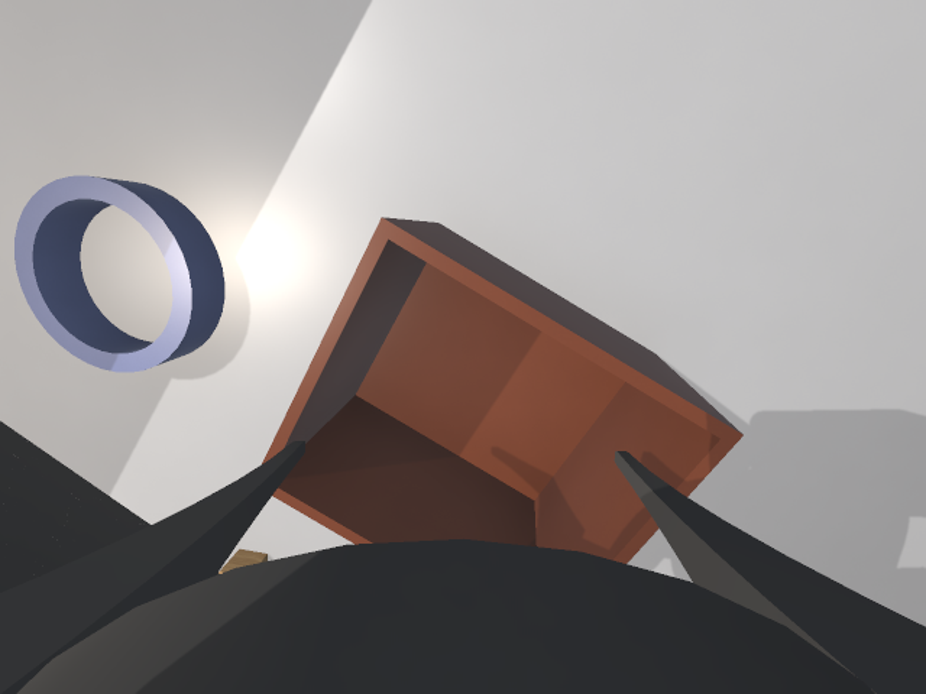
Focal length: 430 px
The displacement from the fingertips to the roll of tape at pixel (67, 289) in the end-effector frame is 8.4 inches to the left, 1.8 inches up and 4.1 inches forward.
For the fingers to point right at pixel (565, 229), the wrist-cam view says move up.
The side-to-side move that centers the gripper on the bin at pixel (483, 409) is 0.5 inches to the right.
